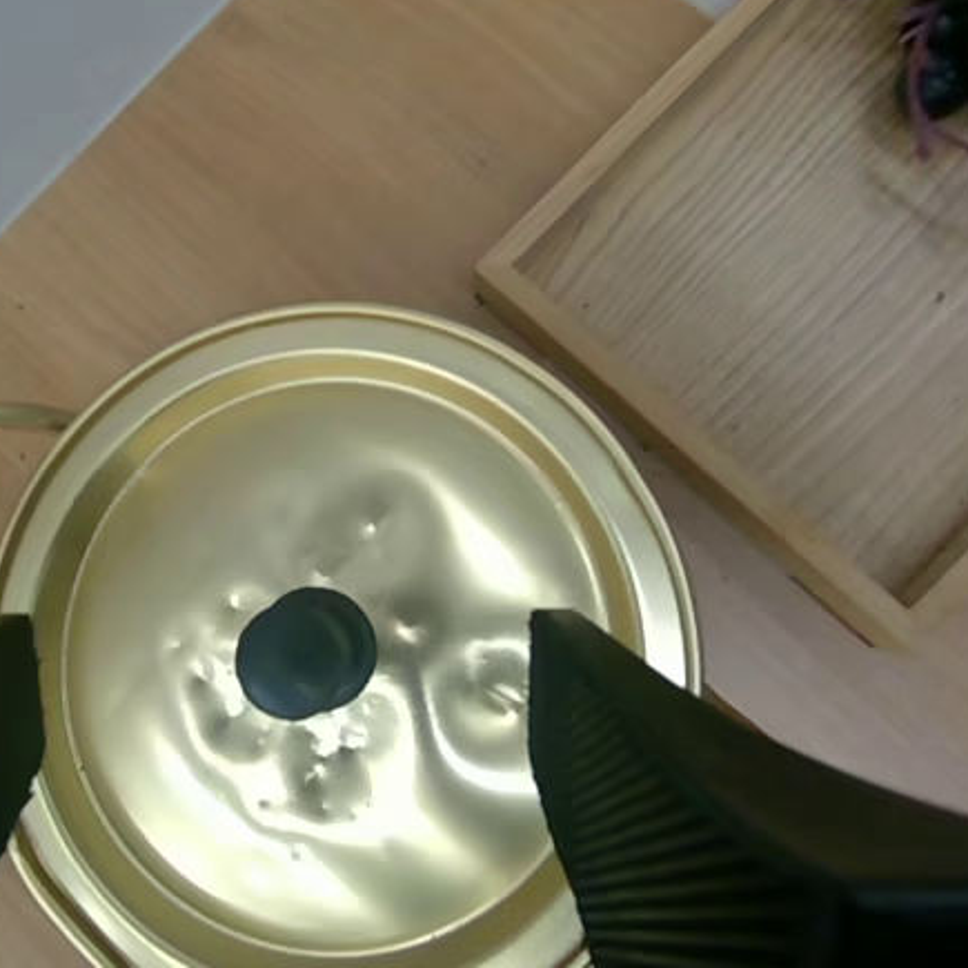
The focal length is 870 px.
(1) To centre the lid by trimming the frame, which side should I trim, left or right?
Solution: right
(2) Sweeping sideways from the photo's centre, which direction gets you to the edge without ever passing the lid, left or right?
Solution: right
